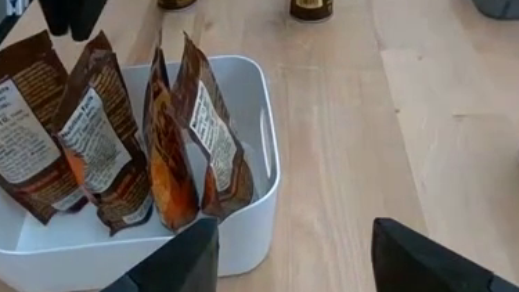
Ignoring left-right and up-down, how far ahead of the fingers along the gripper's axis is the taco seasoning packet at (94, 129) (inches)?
Roughly 6.2 inches.

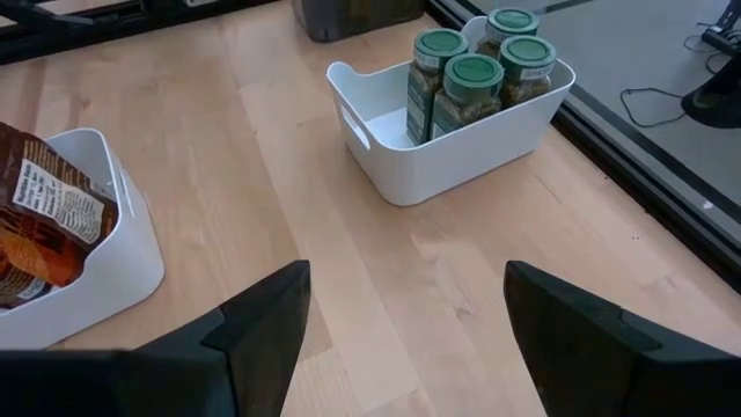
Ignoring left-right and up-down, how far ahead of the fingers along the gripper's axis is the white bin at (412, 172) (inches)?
Roughly 7.8 inches.

